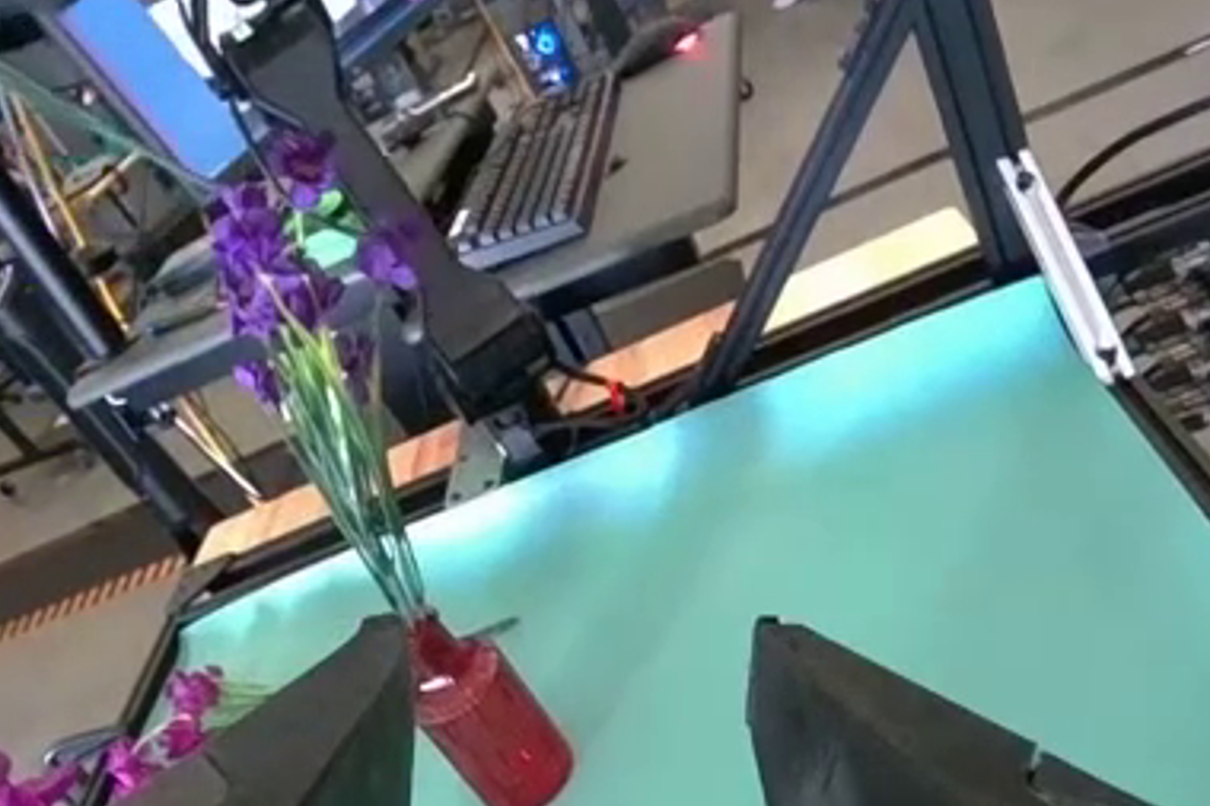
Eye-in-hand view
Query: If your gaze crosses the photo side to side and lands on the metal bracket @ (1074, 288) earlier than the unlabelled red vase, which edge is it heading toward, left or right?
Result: left
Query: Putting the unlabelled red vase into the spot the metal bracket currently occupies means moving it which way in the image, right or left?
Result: right
